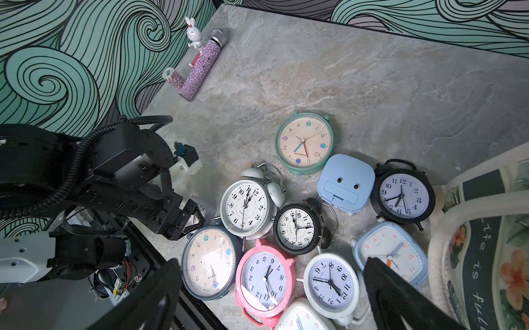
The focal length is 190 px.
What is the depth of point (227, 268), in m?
0.351
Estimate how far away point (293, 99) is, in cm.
46.6
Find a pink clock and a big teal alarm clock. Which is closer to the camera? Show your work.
Pink clock: at (265, 276), depth ~ 33.1 cm
Big teal alarm clock: at (305, 135), depth ~ 39.5 cm
Compare the depths: 33.1 < 39.5
Closer: pink clock
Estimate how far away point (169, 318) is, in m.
0.087
